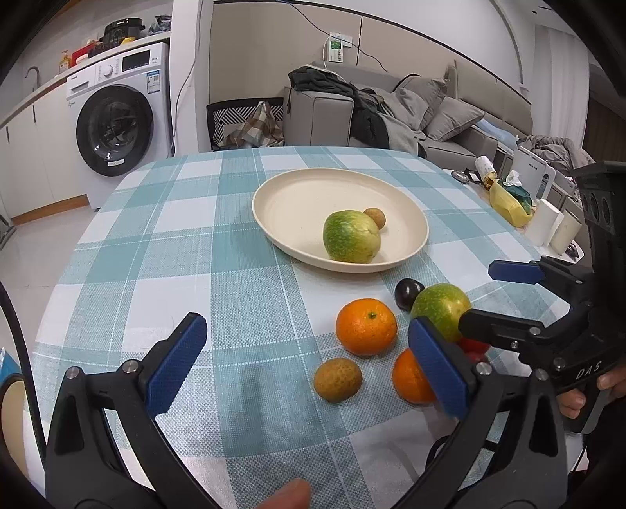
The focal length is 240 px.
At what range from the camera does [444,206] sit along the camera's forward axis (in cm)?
42.0

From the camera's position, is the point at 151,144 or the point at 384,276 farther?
the point at 151,144

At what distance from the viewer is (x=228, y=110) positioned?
164.0cm

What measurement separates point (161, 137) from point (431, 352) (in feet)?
5.060

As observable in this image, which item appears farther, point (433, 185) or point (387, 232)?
point (433, 185)

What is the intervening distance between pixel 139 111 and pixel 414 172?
4.412 feet

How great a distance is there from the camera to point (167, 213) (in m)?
0.327

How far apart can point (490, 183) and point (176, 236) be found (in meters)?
1.099

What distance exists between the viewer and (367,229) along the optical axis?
0.780 ft

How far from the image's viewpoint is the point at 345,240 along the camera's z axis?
0.235 m

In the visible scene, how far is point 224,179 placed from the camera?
42.6cm

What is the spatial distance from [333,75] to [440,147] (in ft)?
2.904

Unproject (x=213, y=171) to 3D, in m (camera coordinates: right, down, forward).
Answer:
(-0.191, -0.151, 0.450)

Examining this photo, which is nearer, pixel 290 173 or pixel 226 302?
pixel 226 302

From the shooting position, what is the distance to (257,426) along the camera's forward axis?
13.4cm

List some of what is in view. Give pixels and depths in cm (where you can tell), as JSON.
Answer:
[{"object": "sofa", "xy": [447, 148], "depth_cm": 141.8}, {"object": "cream plate", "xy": [297, 196], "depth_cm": 36.8}, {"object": "yellow bag", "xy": [509, 204], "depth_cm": 60.9}, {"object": "small brown longan", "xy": [376, 217]}, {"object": "washing machine", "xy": [114, 121]}, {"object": "green-yellow fruit", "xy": [350, 236], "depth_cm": 23.4}]

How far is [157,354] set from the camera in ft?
0.243

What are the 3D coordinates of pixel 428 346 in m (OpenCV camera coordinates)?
(0.055, 0.046, 0.092)
